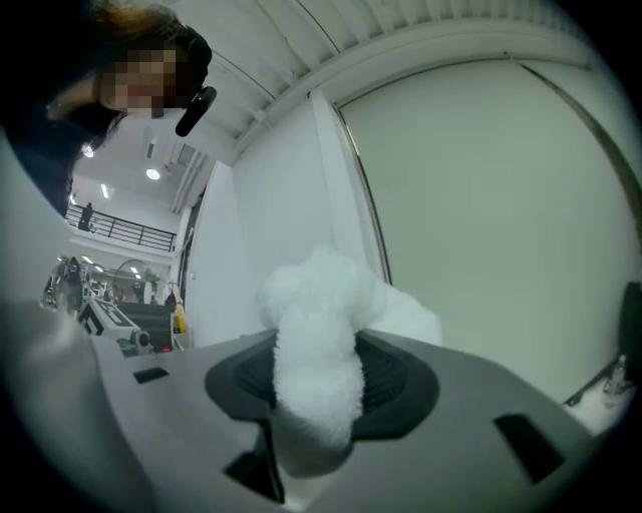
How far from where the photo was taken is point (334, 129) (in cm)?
59.6

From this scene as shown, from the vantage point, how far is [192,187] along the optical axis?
12.584ft

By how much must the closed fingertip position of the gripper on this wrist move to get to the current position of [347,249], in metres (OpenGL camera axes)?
(0.087, 0.062, -0.334)

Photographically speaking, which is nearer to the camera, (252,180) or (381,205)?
(381,205)

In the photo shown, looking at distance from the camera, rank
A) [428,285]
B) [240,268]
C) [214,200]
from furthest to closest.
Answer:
[214,200] > [240,268] > [428,285]

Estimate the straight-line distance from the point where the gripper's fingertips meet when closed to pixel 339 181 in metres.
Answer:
0.515

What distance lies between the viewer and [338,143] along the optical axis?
557 millimetres

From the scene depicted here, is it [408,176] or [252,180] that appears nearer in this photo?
[408,176]

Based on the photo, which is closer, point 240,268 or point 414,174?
point 414,174

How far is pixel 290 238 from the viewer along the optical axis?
637mm

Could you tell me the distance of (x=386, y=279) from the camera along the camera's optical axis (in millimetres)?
499

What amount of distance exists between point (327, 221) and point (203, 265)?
5.019 feet

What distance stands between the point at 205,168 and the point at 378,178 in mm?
4911

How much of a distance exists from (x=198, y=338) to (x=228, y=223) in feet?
4.069

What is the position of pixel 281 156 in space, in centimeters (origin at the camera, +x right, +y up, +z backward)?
(-25.4, 62.8, -86.8)

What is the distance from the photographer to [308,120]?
0.815 meters

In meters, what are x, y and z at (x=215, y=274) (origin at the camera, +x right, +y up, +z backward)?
(-0.864, -0.172, -1.085)

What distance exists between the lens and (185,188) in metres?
3.797

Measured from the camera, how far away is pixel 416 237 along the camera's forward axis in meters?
0.485

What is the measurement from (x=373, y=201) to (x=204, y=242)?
71.91 inches

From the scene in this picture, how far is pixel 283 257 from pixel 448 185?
2.391 feet

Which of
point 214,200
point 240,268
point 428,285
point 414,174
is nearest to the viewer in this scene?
point 428,285

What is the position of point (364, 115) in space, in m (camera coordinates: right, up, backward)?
(0.276, 0.861, -0.728)

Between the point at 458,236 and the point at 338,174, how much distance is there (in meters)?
0.480

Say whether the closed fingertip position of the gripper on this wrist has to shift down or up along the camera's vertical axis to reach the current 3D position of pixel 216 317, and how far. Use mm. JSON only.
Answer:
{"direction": "down", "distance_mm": 428}

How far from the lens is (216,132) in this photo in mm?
1138

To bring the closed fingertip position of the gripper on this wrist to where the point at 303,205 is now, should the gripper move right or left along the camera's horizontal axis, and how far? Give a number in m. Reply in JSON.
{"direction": "left", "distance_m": 0.067}
